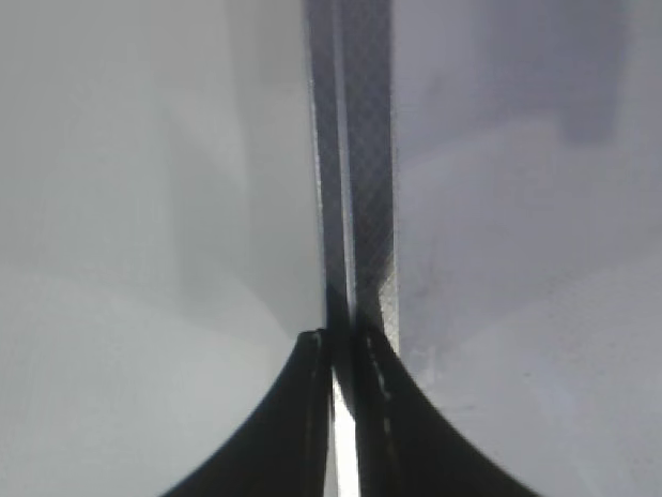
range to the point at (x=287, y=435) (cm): 7.8
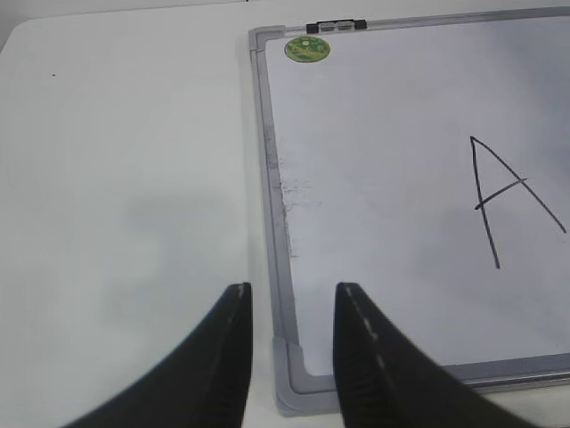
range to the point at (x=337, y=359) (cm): 11.0
